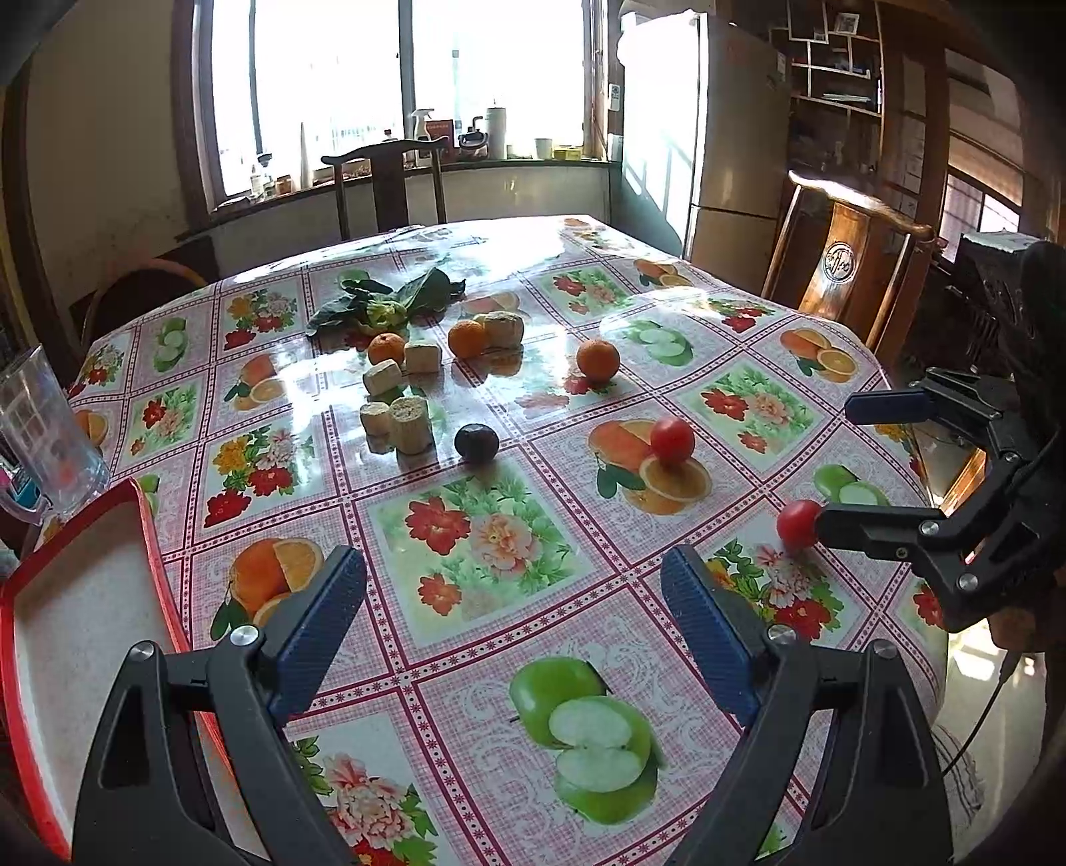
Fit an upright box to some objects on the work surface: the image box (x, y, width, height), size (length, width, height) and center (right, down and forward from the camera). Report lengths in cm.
1. dark round fruit: [454, 424, 46, 40]; [2.6, 1.4, 2.0]; [-3.6, 0.9, 26.0] cm

